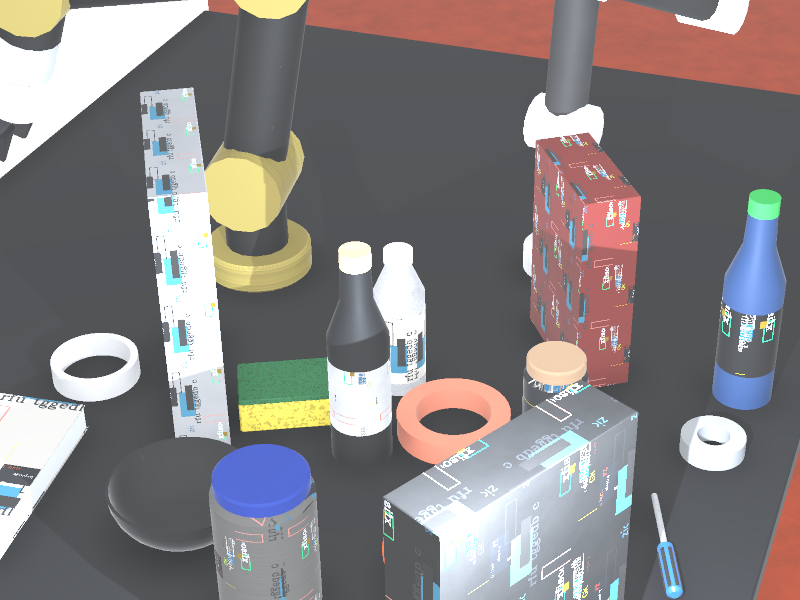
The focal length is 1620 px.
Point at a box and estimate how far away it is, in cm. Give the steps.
Pixel: (184, 263)
Opposite edges: (167, 90), (200, 436)
Apparent span = √((200 - 167)² + (436 - 90)²) = 348 px
Real span ≈ 34.6 cm
Depth = focal length × real span / apparent span = 1620 × 34.6 / 348 = 161.1 cm
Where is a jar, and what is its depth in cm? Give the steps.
Pixel: (265, 525)
Opposite edges: (212, 526), (317, 520)
Apparent span = √((317 - 212)² + (526 - 520)²) = 105 px
Real span ≈ 8.7 cm
Depth = focal length × real span / apparent span = 1620 × 8.7 / 105 = 134.2 cm
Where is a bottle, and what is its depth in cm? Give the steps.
Pixel: (751, 310)
Opposite edges: (722, 295), (783, 302)
Apparent span = √((783 - 722)² + (302 - 295)²) = 61 px
Real span ≈ 6.0 cm
Depth = focal length × real span / apparent span = 1620 × 6.0 / 61 = 159.3 cm
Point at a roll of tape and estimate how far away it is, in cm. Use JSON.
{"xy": [446, 398], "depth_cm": 164.8}
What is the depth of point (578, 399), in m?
1.211
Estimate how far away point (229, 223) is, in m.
1.809
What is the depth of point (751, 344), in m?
1.600
